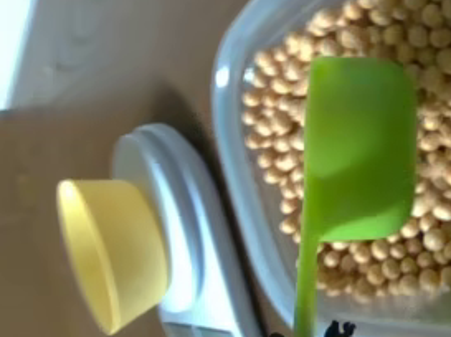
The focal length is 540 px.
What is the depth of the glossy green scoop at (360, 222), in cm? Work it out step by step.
Physical size ≈ 2.2 cm
Edges: (301, 220), (401, 225)
Size in pixels = √((401 - 301)² + (225 - 220)²) = 100 px
Distance = focal length × physical size / size in pixels = 540 × 2.2 / 100 = 11.9 cm
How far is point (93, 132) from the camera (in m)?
0.60
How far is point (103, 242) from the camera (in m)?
0.35
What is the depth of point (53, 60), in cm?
66.9
